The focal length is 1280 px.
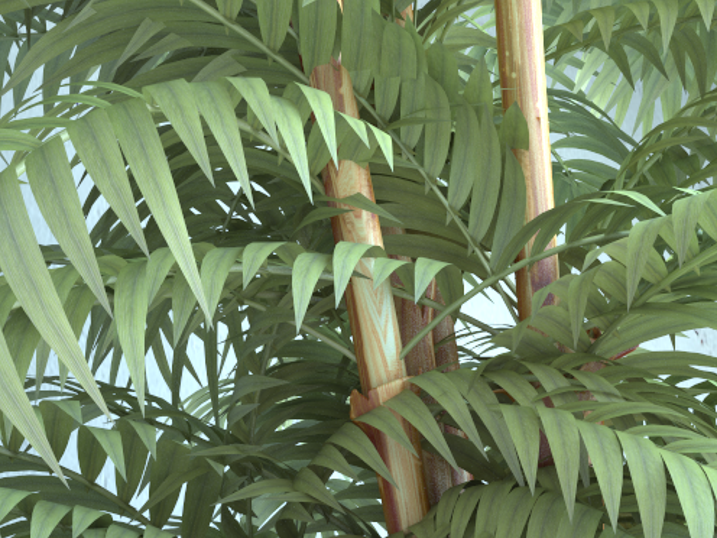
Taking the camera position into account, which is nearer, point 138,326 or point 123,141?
point 123,141

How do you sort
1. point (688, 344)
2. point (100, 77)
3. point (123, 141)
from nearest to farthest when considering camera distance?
point (123, 141) → point (100, 77) → point (688, 344)

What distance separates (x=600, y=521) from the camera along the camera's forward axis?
1.85 ft

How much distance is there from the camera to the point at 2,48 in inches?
35.9

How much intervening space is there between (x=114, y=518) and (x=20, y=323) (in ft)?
3.87

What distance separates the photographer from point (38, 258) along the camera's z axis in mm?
443

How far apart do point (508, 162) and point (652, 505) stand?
0.70 feet

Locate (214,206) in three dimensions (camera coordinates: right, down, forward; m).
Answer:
(-0.10, -0.04, 0.92)

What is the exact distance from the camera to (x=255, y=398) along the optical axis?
0.70 m

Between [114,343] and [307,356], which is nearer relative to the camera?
[114,343]

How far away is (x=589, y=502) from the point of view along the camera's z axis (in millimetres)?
573

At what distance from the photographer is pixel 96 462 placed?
0.63 meters

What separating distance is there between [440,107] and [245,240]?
21 cm

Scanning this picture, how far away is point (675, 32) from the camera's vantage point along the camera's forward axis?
77 centimetres

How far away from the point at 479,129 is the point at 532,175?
0.14 feet

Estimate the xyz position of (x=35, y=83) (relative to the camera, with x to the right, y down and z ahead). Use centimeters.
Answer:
(-43, -25, 174)

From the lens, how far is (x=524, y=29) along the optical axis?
0.67 metres

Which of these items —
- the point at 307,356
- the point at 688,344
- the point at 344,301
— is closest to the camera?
the point at 344,301

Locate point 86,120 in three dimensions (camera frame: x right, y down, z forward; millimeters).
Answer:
(-103, -56, 490)

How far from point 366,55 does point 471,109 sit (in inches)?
2.3

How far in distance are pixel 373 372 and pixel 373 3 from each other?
18 centimetres

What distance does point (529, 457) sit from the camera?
20.5 inches

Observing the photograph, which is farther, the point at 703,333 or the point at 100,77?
the point at 703,333
